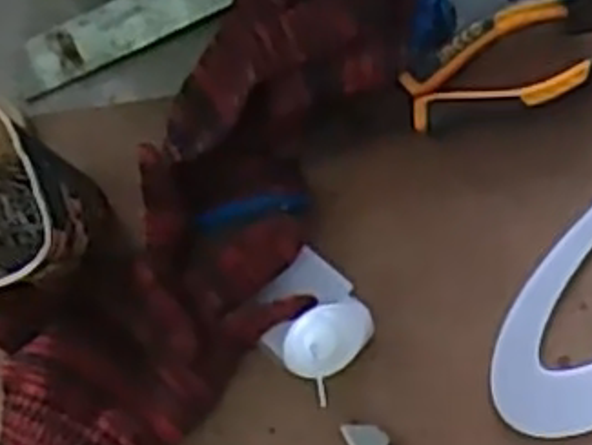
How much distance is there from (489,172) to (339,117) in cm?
7.7

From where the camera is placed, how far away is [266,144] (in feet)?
1.83

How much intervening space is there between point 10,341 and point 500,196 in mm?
245

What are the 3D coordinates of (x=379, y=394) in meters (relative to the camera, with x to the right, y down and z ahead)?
(0.041, 0.084, 0.547)

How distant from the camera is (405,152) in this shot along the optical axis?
0.55 meters

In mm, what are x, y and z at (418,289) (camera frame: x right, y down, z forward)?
(60, 32, 550)

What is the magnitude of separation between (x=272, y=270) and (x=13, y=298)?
12.4cm

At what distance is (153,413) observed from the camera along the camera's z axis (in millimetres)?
553

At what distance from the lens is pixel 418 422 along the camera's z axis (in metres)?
0.54

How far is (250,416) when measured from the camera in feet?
1.83

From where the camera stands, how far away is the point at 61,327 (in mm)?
555

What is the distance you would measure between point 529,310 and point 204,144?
17.3cm

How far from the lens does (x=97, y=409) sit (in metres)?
0.56

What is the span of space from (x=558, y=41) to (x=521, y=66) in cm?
2.2

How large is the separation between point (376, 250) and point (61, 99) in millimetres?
184

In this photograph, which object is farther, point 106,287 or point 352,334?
point 106,287

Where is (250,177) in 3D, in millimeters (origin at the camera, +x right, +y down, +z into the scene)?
(-21, -21, 562)

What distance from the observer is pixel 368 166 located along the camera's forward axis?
553mm

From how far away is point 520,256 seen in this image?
548 mm
